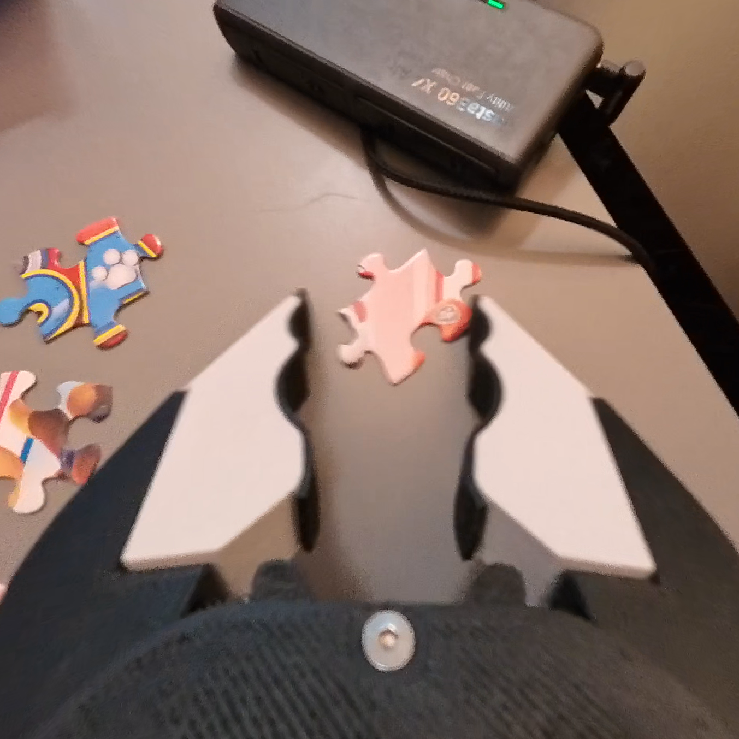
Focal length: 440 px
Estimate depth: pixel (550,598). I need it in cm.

I'd estimate 6.8 centimeters.

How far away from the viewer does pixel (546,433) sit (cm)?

Roughly 8.1 centimeters from the viewpoint.

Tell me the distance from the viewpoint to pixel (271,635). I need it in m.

About 0.054 meters.

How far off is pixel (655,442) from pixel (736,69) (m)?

Best guess: 0.154 meters.

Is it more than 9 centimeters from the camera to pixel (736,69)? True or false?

True

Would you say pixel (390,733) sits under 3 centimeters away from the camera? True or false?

False

